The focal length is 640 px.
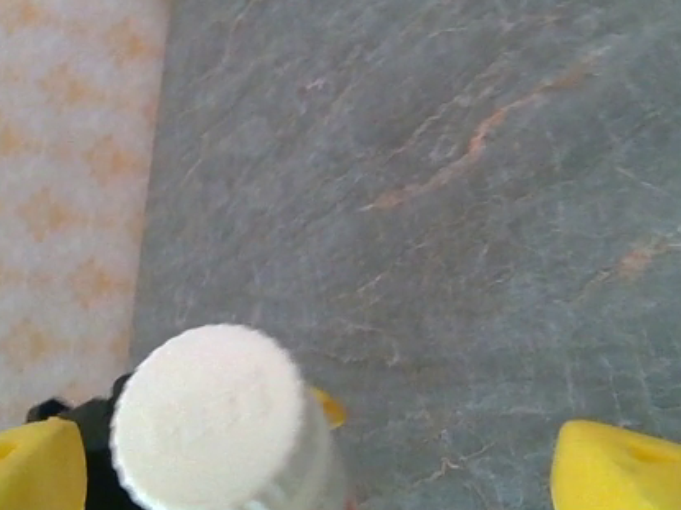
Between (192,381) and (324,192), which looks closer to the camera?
(192,381)

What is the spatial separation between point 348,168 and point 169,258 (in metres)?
0.27

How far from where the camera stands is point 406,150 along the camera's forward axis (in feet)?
1.34

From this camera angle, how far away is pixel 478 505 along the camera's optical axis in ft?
1.14

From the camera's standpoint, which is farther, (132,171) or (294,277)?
(132,171)

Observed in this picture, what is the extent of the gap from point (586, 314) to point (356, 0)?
0.928ft

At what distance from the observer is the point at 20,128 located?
26.34 inches

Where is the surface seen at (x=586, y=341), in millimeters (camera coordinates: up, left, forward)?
(-40, -116, 309)

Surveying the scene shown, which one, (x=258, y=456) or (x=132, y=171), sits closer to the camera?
(x=258, y=456)

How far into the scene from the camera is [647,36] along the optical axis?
0.974ft

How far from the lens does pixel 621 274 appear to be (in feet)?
0.98

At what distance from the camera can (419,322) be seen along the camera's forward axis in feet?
1.27

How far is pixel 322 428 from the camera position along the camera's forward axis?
141 mm

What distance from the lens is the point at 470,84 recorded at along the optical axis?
0.37 meters

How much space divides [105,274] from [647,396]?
61.1 cm

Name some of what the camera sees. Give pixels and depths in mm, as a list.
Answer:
- cap (215, 438): 129 mm

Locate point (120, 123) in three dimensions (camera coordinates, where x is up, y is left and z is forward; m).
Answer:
(0.155, 0.260, 0.740)

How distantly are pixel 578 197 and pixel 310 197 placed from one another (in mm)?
215
